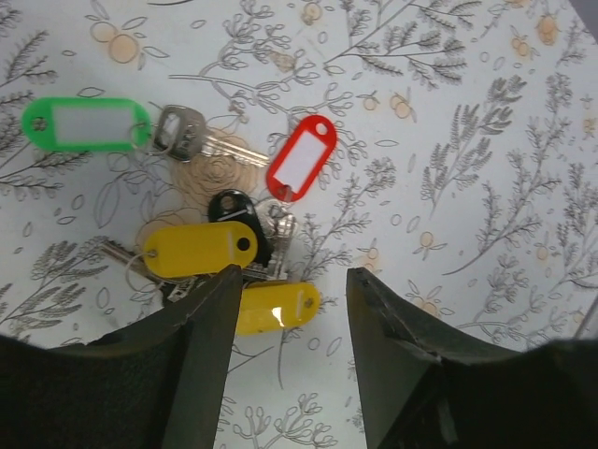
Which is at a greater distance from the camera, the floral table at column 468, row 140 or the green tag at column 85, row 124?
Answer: The farther one is the floral table.
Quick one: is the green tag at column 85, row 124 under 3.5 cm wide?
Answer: Yes
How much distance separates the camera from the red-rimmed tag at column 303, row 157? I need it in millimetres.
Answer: It's roughly 182 mm from the lens.
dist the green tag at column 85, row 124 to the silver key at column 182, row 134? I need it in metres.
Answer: Approximately 0.039 m.
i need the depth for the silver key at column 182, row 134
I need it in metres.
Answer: It's 0.165 m away.
